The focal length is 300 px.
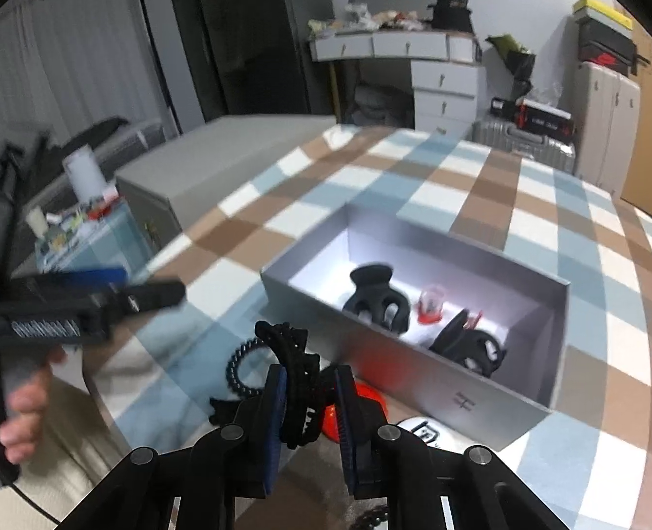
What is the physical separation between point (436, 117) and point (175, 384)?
1600 mm

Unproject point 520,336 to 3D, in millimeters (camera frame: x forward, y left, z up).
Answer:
(189, -148, -49)

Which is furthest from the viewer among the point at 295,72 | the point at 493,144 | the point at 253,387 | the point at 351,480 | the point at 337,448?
the point at 295,72

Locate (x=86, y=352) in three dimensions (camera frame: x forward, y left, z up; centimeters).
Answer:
(22.5, 24.5, -8.2)

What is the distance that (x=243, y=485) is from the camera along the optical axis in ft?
0.190

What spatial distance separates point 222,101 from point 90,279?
2.521 metres

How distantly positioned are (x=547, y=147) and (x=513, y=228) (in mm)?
985

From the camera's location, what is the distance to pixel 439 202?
343mm

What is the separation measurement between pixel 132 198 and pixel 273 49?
5.271 feet

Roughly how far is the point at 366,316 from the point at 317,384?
0.087 meters

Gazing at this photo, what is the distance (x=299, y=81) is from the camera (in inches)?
63.87

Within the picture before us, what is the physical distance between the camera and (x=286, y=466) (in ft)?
0.479

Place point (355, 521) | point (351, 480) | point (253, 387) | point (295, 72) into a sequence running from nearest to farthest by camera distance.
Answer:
point (351, 480) → point (355, 521) → point (253, 387) → point (295, 72)

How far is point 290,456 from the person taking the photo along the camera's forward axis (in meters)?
0.151

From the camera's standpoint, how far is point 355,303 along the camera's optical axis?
0.669 feet

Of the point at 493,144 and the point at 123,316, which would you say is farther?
the point at 493,144

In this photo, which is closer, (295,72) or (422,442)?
(422,442)

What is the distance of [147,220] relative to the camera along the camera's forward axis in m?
0.521

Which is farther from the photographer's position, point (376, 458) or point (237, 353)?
point (237, 353)

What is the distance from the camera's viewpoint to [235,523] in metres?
0.118

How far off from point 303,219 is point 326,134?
0.861ft

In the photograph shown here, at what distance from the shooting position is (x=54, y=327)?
8.6 cm

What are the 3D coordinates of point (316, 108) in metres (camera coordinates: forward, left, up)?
(1.771, 0.048, 1.023)
